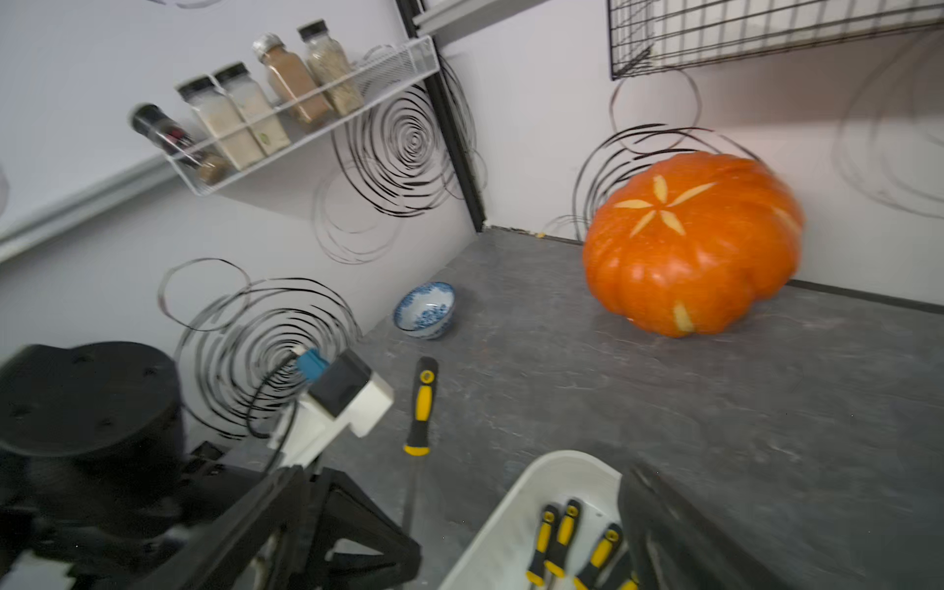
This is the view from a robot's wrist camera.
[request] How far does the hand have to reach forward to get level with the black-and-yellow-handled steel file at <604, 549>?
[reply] 10.2 cm
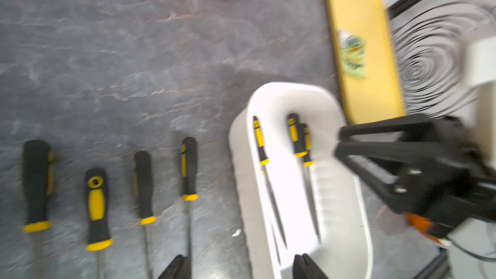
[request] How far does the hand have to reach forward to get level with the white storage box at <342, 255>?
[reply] 11.4 cm
